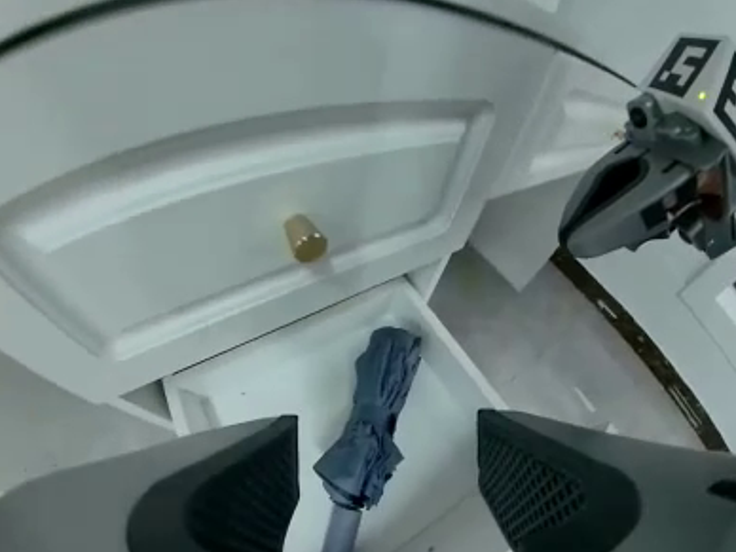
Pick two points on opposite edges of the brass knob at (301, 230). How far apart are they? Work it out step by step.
True span: about 2.9 cm
Endpoints: (293, 214), (316, 260)
Span in the image = sqrt((316 - 293)^2 + (260 - 214)^2) = 51 px
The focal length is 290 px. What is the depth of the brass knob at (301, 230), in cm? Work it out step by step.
Distance = focal length * true span / span in the image = 290 * 2.9 / 51 = 16.5 cm
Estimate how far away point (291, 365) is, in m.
0.390
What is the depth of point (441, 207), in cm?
23.8
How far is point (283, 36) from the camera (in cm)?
8.6
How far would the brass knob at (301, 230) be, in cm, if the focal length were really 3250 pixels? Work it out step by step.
Distance = focal length * true span / span in the image = 3250 * 2.9 / 51 = 184.8 cm
